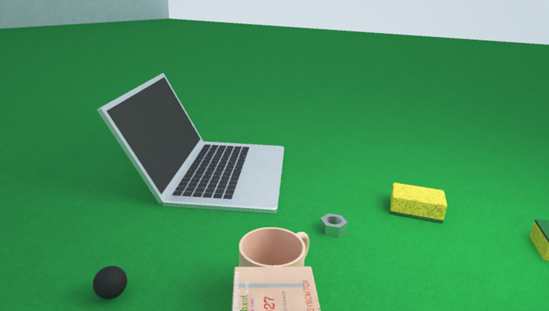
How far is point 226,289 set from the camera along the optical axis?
1.656 feet

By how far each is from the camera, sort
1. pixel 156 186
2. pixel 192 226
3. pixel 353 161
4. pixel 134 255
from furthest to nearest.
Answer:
pixel 353 161 > pixel 156 186 > pixel 192 226 > pixel 134 255

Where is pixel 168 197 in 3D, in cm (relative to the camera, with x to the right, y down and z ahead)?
(-19.4, 7.7, 69.9)

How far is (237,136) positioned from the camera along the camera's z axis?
105.1 cm

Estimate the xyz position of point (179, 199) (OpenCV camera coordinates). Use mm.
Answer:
(-171, 80, 694)

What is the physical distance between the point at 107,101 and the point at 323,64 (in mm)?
1303

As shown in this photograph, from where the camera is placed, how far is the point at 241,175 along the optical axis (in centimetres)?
79.8

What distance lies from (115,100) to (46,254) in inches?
10.70

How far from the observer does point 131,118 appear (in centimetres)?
70.0

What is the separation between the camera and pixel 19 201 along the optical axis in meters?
0.689

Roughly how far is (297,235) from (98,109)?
388mm

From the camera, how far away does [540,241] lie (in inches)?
23.85

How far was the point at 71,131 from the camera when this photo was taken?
1033 mm

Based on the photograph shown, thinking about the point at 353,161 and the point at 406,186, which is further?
the point at 353,161

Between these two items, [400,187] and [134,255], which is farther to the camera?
[400,187]

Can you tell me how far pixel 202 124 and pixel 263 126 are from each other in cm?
18.0

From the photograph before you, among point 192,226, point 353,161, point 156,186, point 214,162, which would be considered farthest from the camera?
point 353,161

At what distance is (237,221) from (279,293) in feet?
1.285

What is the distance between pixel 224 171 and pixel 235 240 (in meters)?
0.230

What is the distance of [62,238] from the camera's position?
595mm

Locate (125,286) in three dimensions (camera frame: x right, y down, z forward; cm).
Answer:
(-18.6, 16.3, 47.9)

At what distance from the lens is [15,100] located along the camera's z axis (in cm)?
129.6
